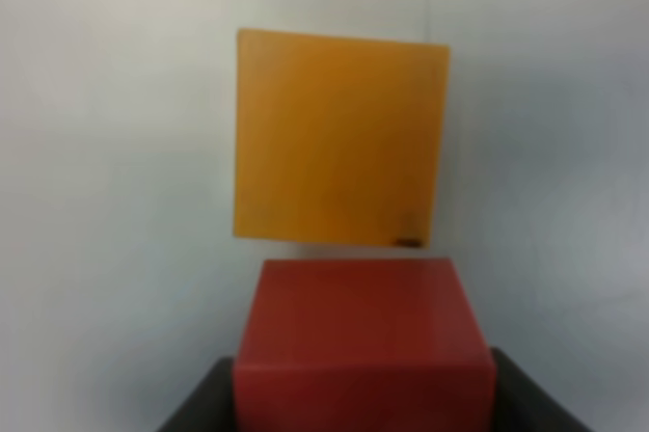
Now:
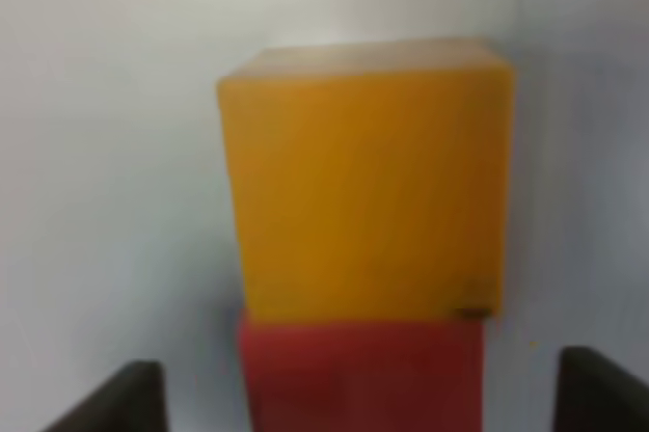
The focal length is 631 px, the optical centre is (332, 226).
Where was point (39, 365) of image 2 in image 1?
[10, 371]
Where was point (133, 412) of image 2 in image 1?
on the gripper
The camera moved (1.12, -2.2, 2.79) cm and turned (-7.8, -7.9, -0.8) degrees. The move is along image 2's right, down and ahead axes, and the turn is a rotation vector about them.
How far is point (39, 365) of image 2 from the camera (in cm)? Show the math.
In image 1: (10, 371)
Lens distortion: small
Corrected for the turn = (10, 371) rotated by (7.8, 7.9, 0.8) degrees = (117, 274)
Disparity in y = 274 - 365 = -91 px
Pixels from centre = 274 - 226 = 48 px
Depth = (focal length * move down - pixels from centre * move ahead) / disparity = (631 * (-2.2) - 48 * 2.79) / (-91) = (-1388.2 - 133.92) / (-91) = -1522.12 / (-91) = 16.7 cm
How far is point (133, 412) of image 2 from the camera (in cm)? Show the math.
In image 1: it moves with the camera, so can't triangulate
Depth: about 10.3 cm
